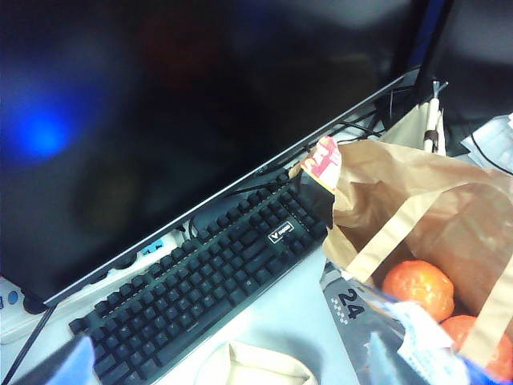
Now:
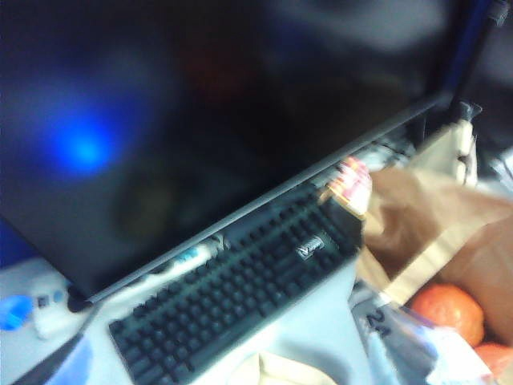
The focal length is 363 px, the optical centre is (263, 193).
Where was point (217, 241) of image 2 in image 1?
[183, 230]
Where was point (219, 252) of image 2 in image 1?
[185, 241]
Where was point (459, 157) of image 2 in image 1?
[426, 131]
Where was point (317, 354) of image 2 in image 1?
[288, 340]
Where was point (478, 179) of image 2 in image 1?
[447, 153]
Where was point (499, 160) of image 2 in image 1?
[467, 135]
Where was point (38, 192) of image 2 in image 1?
out of view
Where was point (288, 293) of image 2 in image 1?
[258, 279]
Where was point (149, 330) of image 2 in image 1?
[113, 327]
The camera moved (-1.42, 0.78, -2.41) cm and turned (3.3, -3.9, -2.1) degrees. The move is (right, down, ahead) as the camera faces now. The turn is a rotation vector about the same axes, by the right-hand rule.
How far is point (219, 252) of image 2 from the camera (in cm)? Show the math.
Match in image 1: (185, 241)
Lens distortion: small
Without the rotation = (185, 241) rotated by (-3.3, 3.9, 2.1) degrees = (208, 259)
Disparity in x = 208 - 219 = -11 px
Pixels from centre = 208 - 263 = -55 px
Depth = (focal length * move right - pixels from centre * move ahead) / disparity = (363 * (-1.42) - (-55) * (-2.41)) / (-11) = (-515.46 - 132.55) / (-11) = -648.01 / (-11) = 58.9 cm
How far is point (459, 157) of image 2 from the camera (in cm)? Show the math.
Match in image 1: (426, 131)
Lens distortion: small
Without the rotation = (426, 131) rotated by (-3.3, 3.9, 2.1) degrees = (457, 157)
Disparity in x = 457 - 459 = -2 px, too small to triangulate
Depth ~ 54.4 cm
